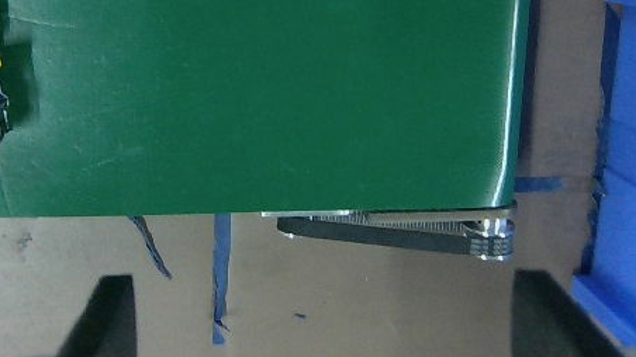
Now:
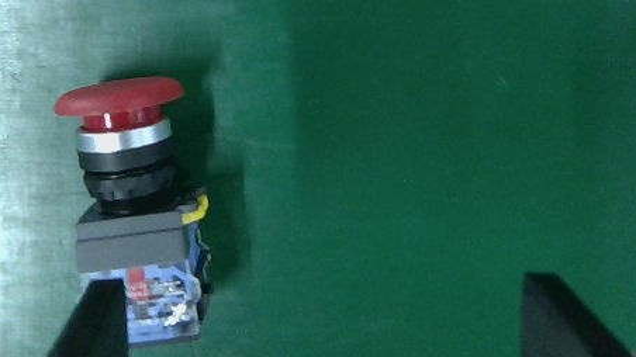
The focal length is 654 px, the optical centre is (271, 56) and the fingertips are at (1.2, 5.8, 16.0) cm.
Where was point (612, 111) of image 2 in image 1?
[393, 19]
